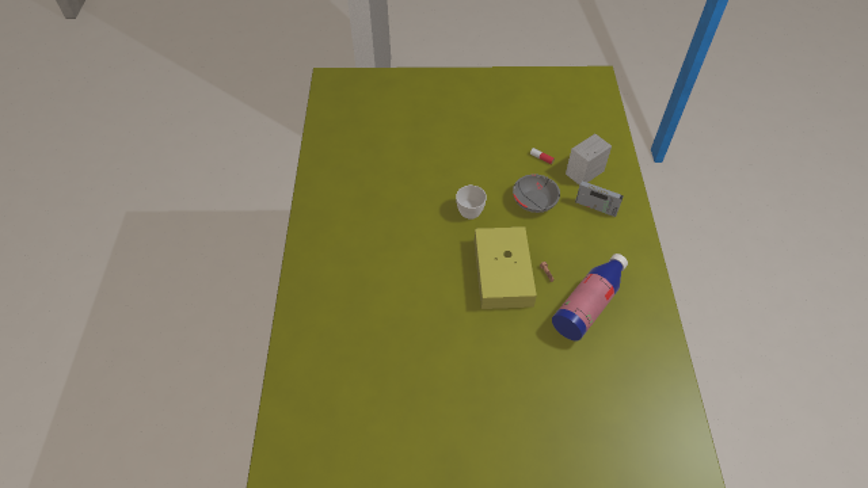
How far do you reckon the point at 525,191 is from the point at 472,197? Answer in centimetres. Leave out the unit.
10.8
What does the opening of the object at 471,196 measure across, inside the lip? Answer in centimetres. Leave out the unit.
5.4
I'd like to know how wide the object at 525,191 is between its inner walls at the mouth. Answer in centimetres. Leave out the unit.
8.4
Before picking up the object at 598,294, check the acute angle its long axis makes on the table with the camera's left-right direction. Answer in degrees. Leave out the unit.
51
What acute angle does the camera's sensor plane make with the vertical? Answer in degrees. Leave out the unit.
54
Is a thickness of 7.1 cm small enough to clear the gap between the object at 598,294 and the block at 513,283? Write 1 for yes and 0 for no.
0
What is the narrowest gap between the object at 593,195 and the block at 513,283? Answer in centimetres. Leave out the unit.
14.0
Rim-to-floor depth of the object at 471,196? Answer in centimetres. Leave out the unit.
3.6
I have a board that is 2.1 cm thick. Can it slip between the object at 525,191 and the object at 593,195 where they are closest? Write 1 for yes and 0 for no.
1
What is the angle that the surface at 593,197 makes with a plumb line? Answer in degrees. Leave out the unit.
1
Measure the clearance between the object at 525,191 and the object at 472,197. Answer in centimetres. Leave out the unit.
5.6
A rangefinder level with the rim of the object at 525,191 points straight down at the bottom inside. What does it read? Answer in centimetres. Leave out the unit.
2.4
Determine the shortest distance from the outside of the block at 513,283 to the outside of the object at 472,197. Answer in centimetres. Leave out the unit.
4.4
